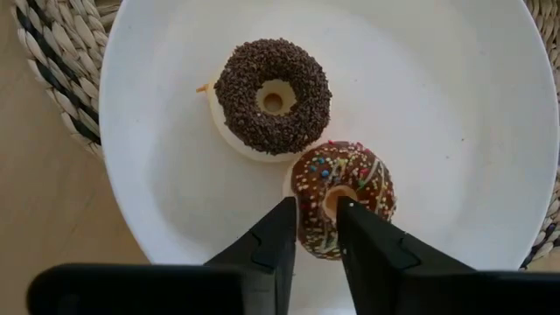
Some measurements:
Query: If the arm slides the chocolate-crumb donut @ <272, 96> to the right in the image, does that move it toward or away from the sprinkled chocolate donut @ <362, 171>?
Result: toward
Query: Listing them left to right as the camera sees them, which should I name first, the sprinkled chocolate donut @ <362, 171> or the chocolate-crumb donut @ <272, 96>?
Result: the chocolate-crumb donut
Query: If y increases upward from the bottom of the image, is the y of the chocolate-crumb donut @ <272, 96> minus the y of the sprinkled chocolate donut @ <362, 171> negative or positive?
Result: positive
